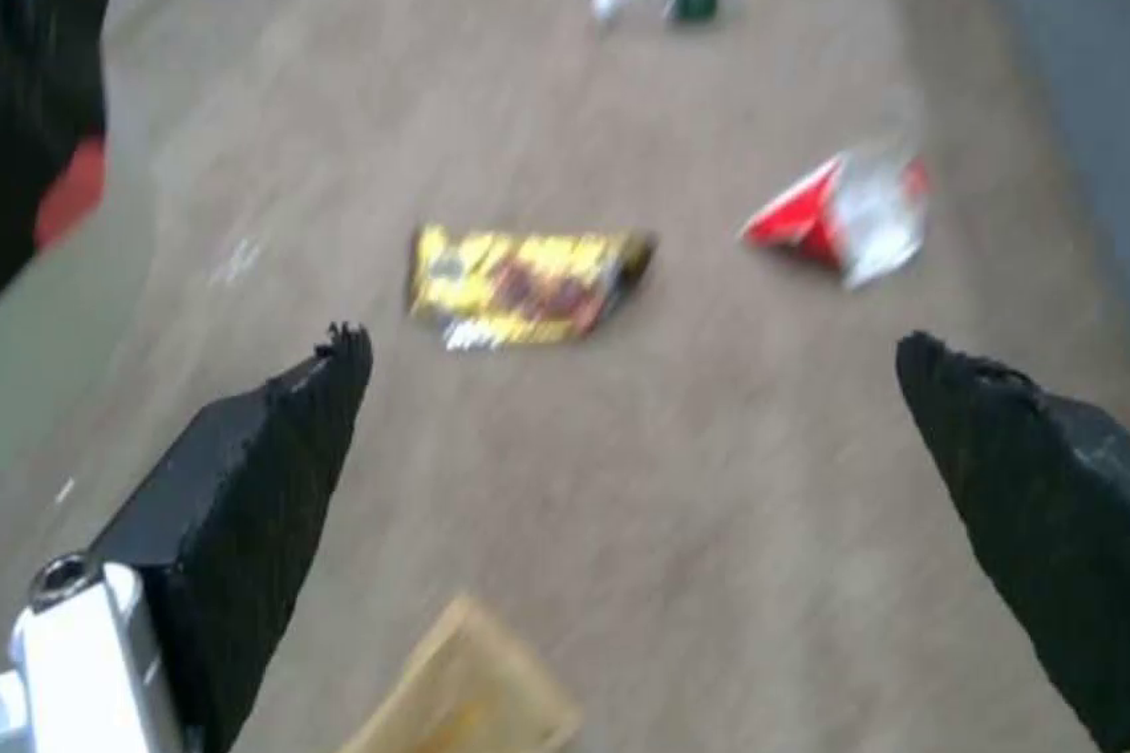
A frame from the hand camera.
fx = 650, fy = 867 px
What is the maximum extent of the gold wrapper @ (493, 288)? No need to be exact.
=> 0.18 m
